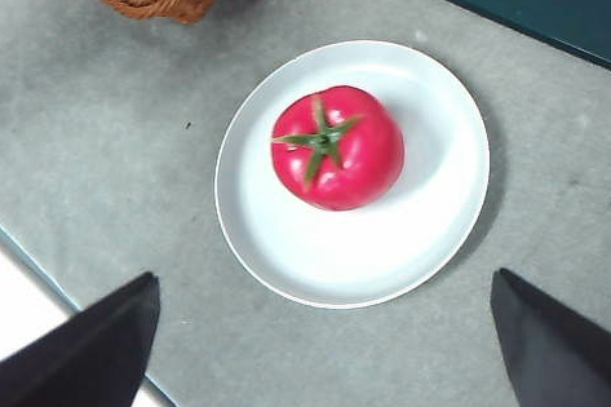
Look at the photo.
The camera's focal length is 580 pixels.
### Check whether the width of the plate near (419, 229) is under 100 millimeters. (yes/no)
no

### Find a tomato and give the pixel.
(336, 147)

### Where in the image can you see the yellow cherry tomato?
I don't see any yellow cherry tomato in this image.

